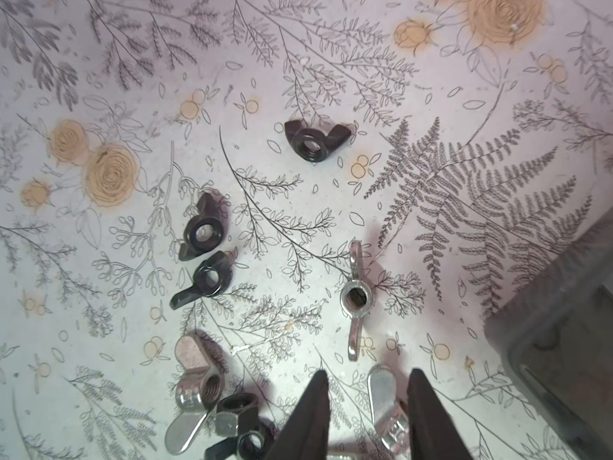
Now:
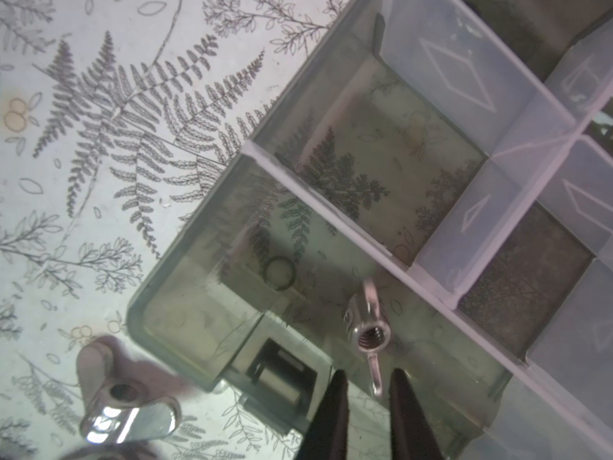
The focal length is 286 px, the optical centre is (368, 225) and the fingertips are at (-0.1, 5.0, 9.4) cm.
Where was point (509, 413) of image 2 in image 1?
out of view
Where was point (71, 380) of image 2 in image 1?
[347, 381]
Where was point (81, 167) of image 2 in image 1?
[395, 211]
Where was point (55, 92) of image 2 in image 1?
[390, 154]
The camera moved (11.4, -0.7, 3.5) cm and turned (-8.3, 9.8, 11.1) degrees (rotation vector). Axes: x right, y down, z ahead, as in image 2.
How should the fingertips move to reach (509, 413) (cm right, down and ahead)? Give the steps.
Same point in image 1: out of view, so can't triangulate
Estimated depth ≈ 13.3 cm
Right of the camera ≈ 6.6 cm
Down from the camera ≈ 8.2 cm
From the fingertips = (right, down, depth) - fingertips = (6.6, 8.2, 13.3) - (-0.1, 5.0, 9.4) = (6.7, 3.2, 3.9) cm
Between the fingers? no
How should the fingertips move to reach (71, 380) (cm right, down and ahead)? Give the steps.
Same point in image 1: (347, 381)
Lens distortion: small
With the camera's turn undone = (347, 381) rotated by (8.3, -9.8, -11.1) degrees = (326, 339)
Parallax in x = 326 - 71 = 255 px
Pixels from centre = 326 - 368 = -42 px
Depth = (focal length × move right - pixels from centre × move ahead) / parallax = (286 × 11.4 - (-42) × 3.5) / 255 = (3260.4 - (-147)) / 255 = 3407.4 / 255 = 13.4 cm
Right of the camera ≈ -14.0 cm
Down from the camera ≈ 6.9 cm
From the fingertips = (right, down, depth) - fingertips = (-14.0, 6.9, 13.4) - (-0.1, 5.0, 9.4) = (-13.9, 1.9, 4.0) cm
Between the fingers? no
